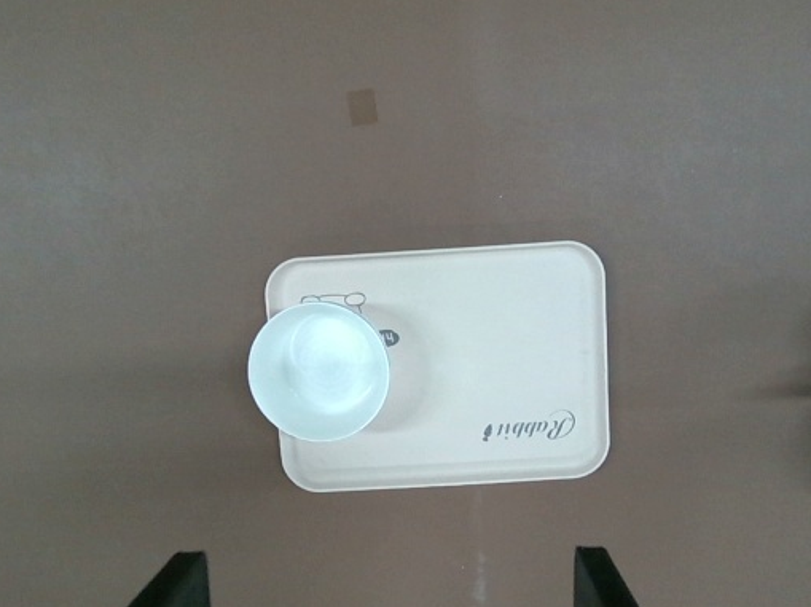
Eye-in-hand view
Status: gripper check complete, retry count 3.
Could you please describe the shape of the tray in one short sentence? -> The tray is a rectangle with rounded corners.
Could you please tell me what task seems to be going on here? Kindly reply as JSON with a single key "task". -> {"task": "placing a bowl on a tray or picking it up from there"}
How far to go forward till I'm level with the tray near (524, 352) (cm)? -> about 40.7 cm
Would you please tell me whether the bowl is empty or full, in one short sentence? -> The bowl appears to be empty.
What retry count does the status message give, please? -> A retry count of 3.
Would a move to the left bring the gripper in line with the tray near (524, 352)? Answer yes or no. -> no
